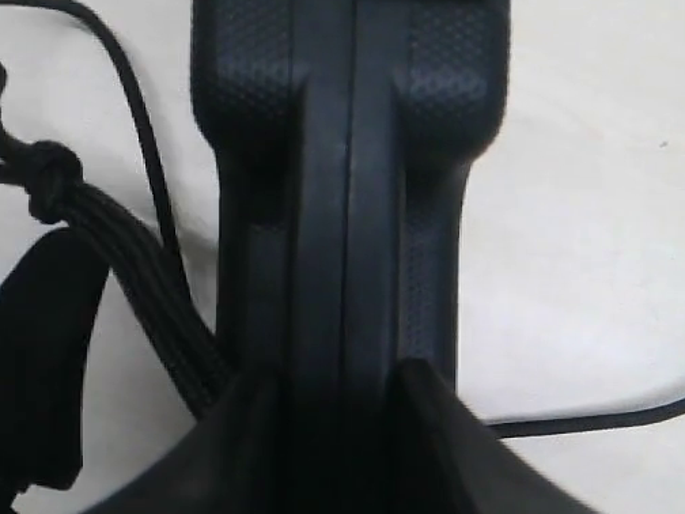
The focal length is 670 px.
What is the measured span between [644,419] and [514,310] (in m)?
0.08

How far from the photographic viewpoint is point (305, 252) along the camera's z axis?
0.376 ft

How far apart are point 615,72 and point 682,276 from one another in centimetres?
11.1

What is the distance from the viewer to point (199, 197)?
325 mm

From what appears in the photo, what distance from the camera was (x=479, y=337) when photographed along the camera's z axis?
33.7cm

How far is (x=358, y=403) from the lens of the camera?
11.3 centimetres

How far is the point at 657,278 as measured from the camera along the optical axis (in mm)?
350

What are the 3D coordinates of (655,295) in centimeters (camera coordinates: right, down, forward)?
(15.9, 2.0, 34.9)

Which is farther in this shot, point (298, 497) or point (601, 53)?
point (601, 53)

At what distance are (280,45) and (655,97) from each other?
0.29 m

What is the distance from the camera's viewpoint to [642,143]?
35.4 cm

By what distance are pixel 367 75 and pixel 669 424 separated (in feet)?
0.98

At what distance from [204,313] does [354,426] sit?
0.22 metres

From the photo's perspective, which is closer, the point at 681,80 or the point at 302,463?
the point at 302,463

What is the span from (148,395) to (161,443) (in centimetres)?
2.4

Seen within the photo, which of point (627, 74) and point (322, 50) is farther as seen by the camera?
point (627, 74)

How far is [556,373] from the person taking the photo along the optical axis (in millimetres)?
341

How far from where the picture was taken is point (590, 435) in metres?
0.34

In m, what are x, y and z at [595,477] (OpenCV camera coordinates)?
(0.126, 0.110, 0.341)

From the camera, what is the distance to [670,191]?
0.35 meters

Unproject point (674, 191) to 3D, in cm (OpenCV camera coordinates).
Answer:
(17.1, -3.4, 35.5)
